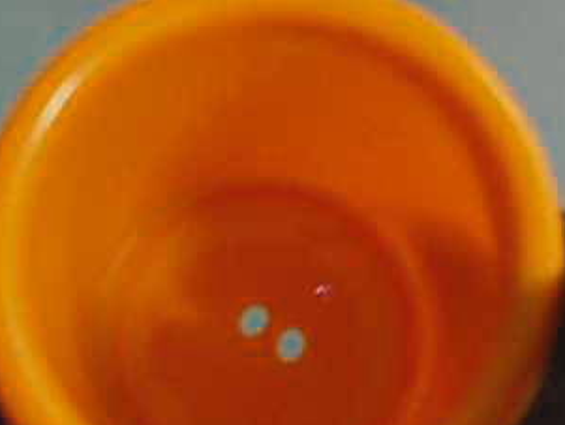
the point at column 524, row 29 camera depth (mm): 410
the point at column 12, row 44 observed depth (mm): 401
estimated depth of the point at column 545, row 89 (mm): 403
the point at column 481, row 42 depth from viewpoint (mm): 408
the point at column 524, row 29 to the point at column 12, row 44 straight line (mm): 175
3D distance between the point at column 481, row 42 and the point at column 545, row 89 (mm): 27
